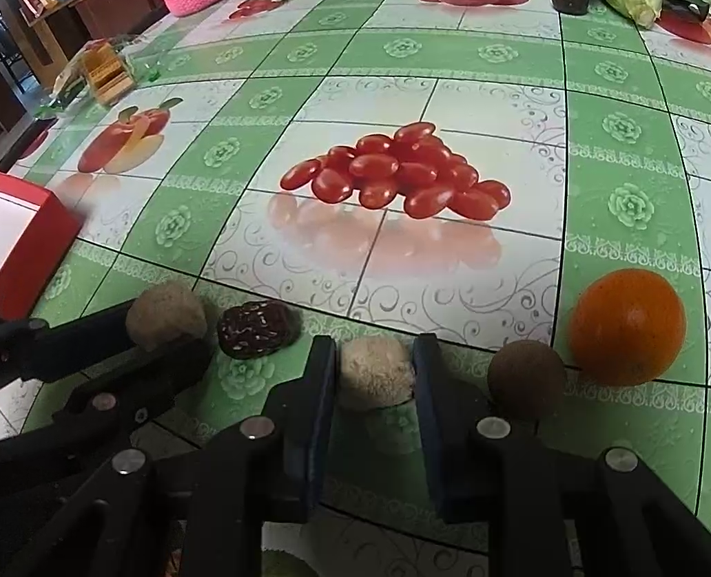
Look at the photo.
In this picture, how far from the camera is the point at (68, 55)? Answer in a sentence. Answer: From the lens, the point at (68, 55) is about 1462 millimeters away.
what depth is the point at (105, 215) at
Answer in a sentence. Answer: The camera is separated from the point at (105, 215) by 204 millimeters.
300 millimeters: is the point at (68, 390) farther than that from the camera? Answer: no
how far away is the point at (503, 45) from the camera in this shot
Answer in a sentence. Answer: The estimated depth of the point at (503, 45) from the camera is 208 millimeters.
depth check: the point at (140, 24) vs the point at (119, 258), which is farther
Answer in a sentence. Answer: Between the point at (140, 24) and the point at (119, 258), the object deeper in the scene is the point at (140, 24).
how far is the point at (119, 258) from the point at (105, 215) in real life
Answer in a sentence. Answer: The direct distance between the point at (105, 215) and the point at (119, 258) works out to 40 millimeters.
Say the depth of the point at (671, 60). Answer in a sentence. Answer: The point at (671, 60) has a depth from the camera of 178 millimeters.
